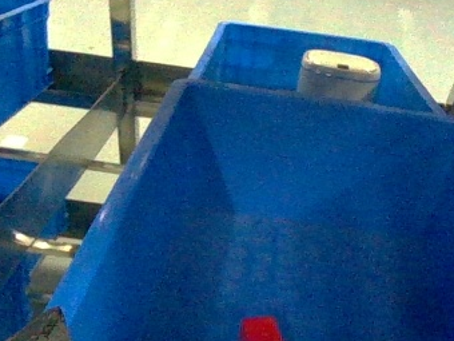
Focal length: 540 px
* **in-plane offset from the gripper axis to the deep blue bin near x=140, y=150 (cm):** 10.7 to the left, 12.2 down
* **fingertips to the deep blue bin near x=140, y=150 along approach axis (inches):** 13.9
